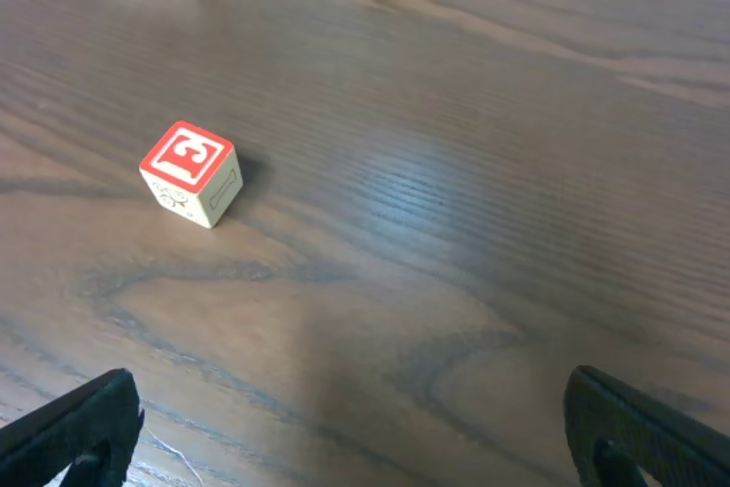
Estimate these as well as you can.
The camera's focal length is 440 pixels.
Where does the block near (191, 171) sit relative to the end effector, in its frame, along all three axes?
Approximately 65 mm left, 22 mm up and 106 mm forward.

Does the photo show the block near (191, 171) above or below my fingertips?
The block near (191, 171) appears above the fingertips in the photo.

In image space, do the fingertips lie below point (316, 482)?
No.

